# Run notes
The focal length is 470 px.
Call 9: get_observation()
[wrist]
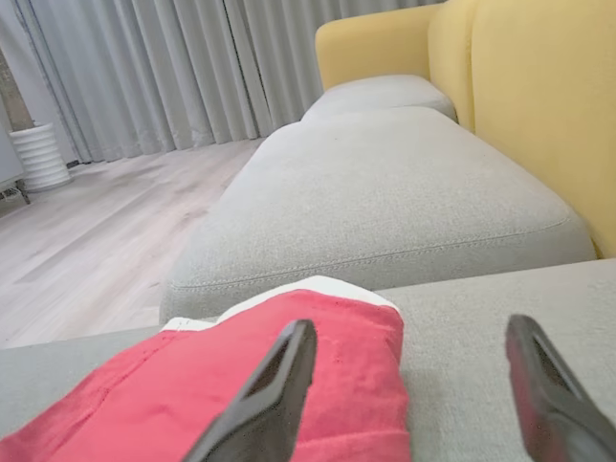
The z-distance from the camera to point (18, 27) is 12 ft.
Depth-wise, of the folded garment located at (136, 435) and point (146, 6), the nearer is the folded garment located at (136, 435).
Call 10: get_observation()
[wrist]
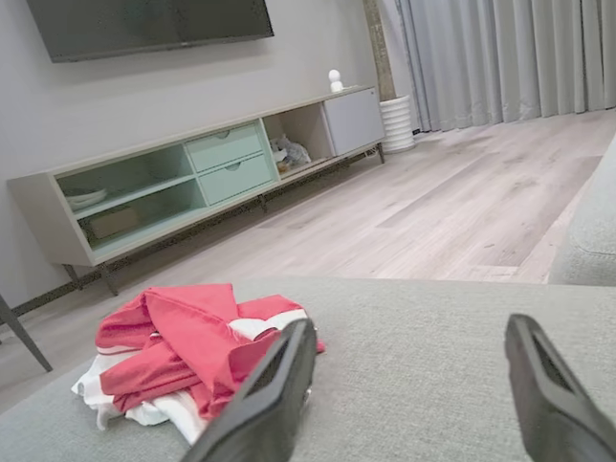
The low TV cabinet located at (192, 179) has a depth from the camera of 7 ft.
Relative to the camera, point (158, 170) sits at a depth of 8 ft.
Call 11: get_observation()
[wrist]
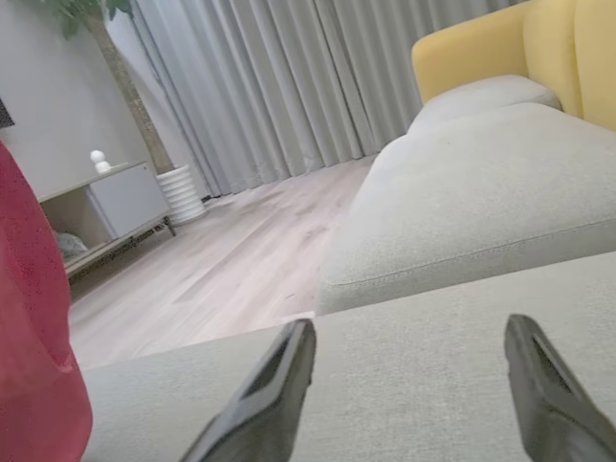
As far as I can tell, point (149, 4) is 13 ft from the camera.
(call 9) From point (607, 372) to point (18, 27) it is 14 ft.
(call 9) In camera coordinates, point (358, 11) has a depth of 11 ft.
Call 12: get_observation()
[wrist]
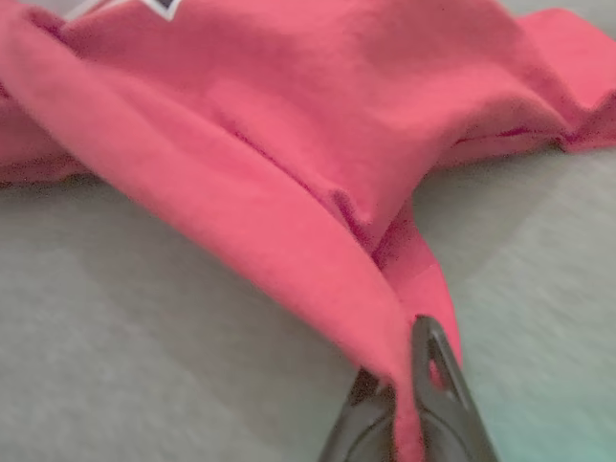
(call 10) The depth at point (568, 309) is 1 ft.
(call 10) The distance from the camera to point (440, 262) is 5 ft.
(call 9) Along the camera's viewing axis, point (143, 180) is 10 ft out.
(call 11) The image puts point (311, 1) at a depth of 12 ft.
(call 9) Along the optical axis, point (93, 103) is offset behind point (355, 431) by 12 ft.
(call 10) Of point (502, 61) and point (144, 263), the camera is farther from point (502, 61).
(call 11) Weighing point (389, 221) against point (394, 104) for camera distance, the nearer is point (389, 221).
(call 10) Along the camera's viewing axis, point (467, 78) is 12 ft out.
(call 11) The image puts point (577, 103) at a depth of 5 ft.
